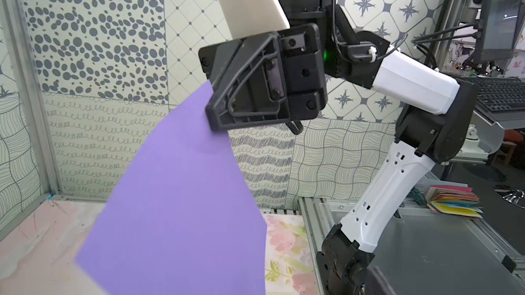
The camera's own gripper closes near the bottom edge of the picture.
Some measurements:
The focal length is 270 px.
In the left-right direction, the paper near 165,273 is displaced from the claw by 3.6 centimetres to the left.
